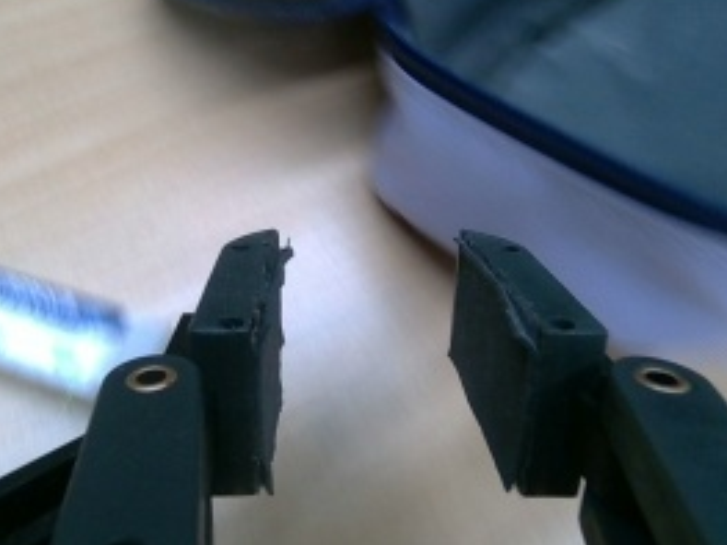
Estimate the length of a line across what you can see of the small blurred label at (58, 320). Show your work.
Real size ≈ 2.0 cm
Edges: (41, 383), (68, 287)
Size in pixels = √((68 - 41)² + (383 - 287)²) = 100 px
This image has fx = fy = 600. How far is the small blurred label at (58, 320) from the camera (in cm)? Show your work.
Depth = focal length · real size / size in pixels = 600 · 2.0 / 100 = 12.0 cm
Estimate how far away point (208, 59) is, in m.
0.18
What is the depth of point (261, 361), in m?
0.07
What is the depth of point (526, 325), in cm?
7.5
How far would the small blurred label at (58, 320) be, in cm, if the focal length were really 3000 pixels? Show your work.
Depth = focal length · real size / size in pixels = 3000 · 2.0 / 100 = 60.0 cm
